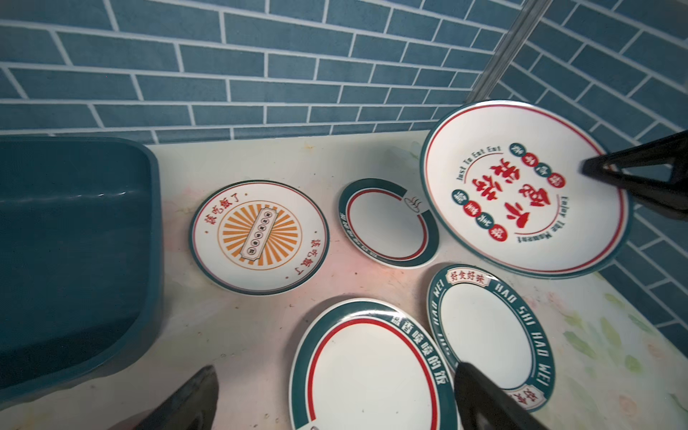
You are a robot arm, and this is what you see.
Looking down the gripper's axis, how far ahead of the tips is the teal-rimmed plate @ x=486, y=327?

18.7cm.

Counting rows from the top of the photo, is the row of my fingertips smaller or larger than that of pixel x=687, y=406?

Smaller.

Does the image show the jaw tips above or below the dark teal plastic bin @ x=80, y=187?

Below.

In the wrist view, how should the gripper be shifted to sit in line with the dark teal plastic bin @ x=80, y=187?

30.8cm left, then 0.6cm up.

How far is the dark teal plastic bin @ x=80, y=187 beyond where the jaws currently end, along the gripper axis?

23.1cm.

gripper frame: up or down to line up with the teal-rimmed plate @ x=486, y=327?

Down.

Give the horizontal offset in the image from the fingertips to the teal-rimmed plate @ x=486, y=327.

21.9cm right.

